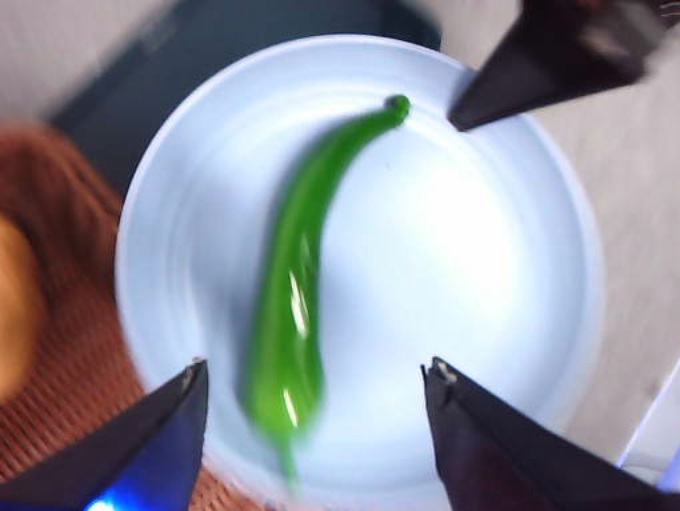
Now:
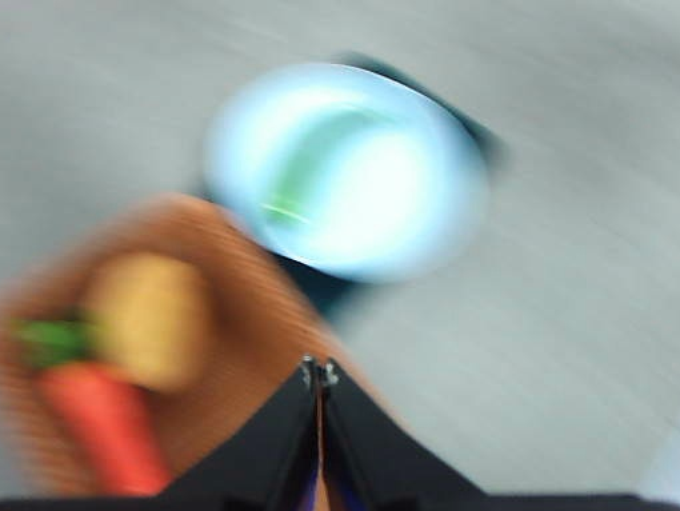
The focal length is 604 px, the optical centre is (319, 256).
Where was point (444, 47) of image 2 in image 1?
out of view
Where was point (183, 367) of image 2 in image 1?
[6, 365]
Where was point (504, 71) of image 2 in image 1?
out of view
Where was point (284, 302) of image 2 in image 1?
hidden
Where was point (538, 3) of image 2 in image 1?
out of view
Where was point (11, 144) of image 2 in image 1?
out of view
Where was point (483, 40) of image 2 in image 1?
out of view
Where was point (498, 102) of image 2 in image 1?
out of view
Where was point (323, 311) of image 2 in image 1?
hidden
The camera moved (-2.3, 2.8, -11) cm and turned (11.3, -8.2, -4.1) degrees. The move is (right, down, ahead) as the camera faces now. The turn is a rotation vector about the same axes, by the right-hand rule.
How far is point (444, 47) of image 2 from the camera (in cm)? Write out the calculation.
In image 1: out of view, so can't triangulate
Estimated depth ≈ 60.9 cm
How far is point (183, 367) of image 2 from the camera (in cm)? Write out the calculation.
In image 1: (6, 365)
Lens distortion: small
Corrected for the turn = (6, 365) rotated by (-11.3, 8.2, 4.1) degrees = (85, 463)
Shift in x = 85 − 183 = -98 px
Pixels from centre = 85 − 319 = -234 px
Depth = (focal length × move right − pixels from centre × move ahead) / shift = (604 × (-2.3) − (-234) × (-11)) / (-98) = (-1389.2 − 2574) / (-98) = -3963.2 / (-98) = 40.4 cm
